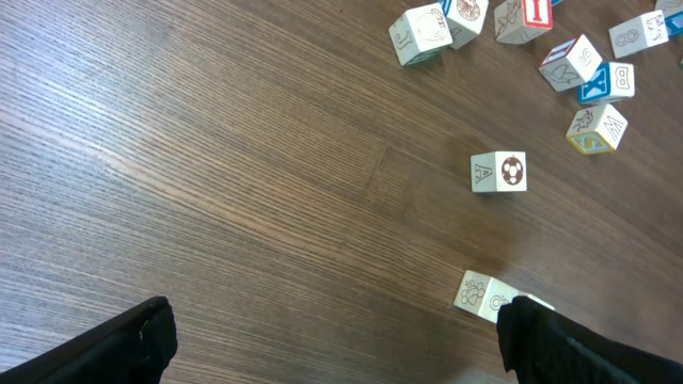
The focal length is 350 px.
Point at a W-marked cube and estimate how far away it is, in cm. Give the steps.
Location: (596, 131)
Edges: (584, 154), (609, 104)
Apparent span = √((609 - 584)² + (154 - 104)²) = 56 px
Physical span ≈ 4.7 cm
Distance = focal length · physical span / apparent span = 350 · 4.7 / 56 = 29.4 cm
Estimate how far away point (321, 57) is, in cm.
24.9
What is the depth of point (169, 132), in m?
0.215
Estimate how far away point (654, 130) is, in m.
0.363
